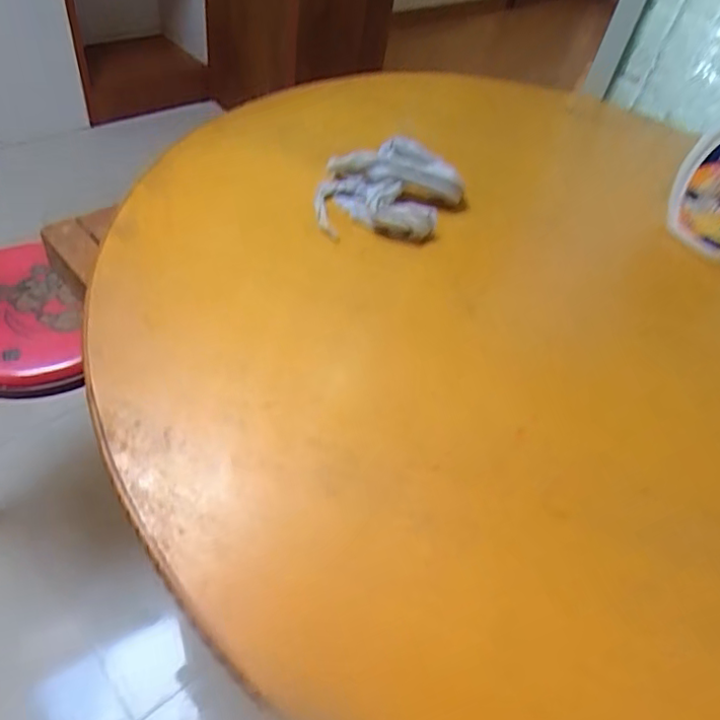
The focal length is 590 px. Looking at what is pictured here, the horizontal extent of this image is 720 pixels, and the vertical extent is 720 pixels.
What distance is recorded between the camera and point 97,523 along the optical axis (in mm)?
1194

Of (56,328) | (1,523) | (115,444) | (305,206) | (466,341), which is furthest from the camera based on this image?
(1,523)

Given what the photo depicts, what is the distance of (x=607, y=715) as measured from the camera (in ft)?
0.978

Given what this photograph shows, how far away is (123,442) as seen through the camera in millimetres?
360

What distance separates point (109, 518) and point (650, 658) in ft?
3.707

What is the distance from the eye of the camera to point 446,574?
329 mm

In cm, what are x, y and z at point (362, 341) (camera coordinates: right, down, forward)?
(0.2, -1.4, 43.9)

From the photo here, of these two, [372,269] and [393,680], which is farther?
[372,269]

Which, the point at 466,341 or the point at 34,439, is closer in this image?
the point at 466,341

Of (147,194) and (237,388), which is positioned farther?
(147,194)

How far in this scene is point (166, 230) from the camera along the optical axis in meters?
0.496

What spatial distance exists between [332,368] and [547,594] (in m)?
0.196

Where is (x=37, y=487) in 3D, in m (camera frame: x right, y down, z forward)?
(-0.660, 0.260, 1.210)

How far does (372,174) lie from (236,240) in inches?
5.90

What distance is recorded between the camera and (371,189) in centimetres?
54.9

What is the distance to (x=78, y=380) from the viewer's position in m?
0.743

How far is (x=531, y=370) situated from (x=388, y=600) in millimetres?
200

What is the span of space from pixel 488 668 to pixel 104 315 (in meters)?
0.338

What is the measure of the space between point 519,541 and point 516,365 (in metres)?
0.135

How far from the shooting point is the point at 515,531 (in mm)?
352

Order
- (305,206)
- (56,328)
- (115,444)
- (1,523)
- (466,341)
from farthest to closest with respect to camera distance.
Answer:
(1,523)
(56,328)
(305,206)
(466,341)
(115,444)

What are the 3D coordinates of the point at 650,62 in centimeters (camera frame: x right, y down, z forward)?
(57.6, -59.0, 117.4)

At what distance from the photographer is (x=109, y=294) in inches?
17.46
